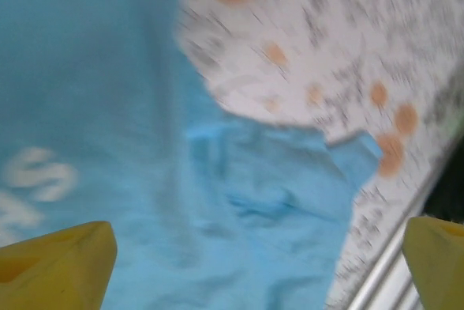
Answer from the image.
What advance is still needed to bring the fingertips level with the light blue t-shirt at (228,207)?
Approximately 0.11 meters
what's the side-to-side gap from the fingers to the light blue t-shirt at (228,207)
Left by 0.02 meters
